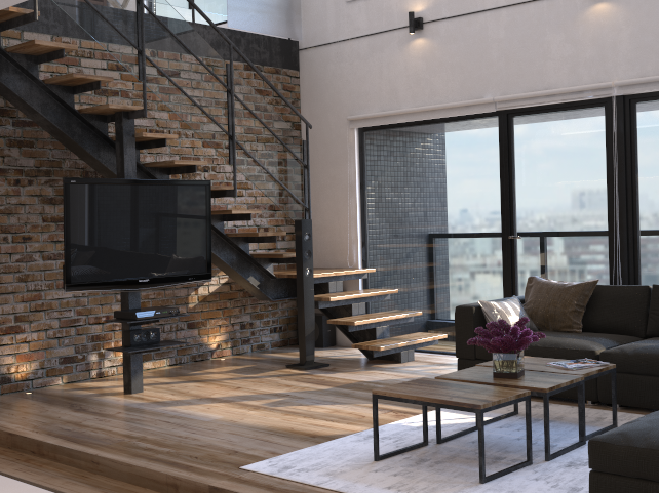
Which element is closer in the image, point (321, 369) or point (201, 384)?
point (201, 384)

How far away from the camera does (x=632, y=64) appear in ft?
21.3

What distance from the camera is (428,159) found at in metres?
7.91

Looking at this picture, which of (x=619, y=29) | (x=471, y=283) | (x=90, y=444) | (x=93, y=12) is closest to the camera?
(x=90, y=444)

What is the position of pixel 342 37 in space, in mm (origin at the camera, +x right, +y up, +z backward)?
(121, 1955, -8464)

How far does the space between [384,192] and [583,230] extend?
2019 millimetres

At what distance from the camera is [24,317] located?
6.82 meters

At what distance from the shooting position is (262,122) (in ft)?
23.6

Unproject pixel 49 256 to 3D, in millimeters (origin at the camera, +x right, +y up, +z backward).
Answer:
(-2101, -76, -6967)

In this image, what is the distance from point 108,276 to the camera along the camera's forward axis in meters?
6.24

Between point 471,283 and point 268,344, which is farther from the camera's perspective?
point 268,344

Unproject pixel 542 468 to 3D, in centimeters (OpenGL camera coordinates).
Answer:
(99, -103, -419)

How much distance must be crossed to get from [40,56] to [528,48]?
364cm

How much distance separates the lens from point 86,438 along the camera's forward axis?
5.23 m

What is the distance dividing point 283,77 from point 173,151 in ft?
4.97

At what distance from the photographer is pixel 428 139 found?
790cm

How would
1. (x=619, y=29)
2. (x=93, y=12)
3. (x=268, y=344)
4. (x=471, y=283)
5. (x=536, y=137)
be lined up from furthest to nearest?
1. (x=268, y=344)
2. (x=471, y=283)
3. (x=536, y=137)
4. (x=619, y=29)
5. (x=93, y=12)

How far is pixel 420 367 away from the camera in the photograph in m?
7.22

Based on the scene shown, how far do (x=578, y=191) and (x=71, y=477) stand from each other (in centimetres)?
422

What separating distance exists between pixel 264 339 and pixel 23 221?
2.60 meters

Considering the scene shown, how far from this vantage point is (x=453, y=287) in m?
7.78

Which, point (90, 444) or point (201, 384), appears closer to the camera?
point (90, 444)

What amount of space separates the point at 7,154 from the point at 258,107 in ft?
6.17
